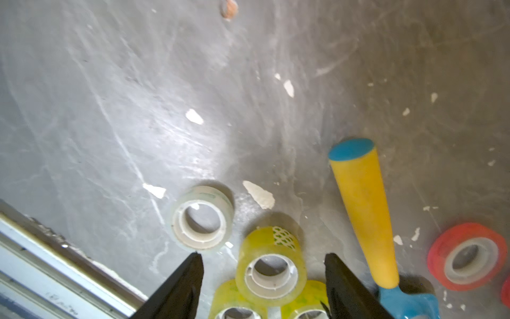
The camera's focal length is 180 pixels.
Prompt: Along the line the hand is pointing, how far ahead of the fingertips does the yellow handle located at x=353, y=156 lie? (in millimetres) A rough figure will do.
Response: 25

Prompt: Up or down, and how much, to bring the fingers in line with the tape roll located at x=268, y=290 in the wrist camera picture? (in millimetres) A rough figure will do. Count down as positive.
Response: 52

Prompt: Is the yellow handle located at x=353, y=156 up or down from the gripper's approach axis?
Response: up

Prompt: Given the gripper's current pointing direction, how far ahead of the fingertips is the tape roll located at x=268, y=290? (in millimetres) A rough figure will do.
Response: 16

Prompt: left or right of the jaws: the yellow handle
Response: right

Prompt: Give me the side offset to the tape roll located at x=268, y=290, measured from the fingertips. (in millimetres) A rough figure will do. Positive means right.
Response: 5

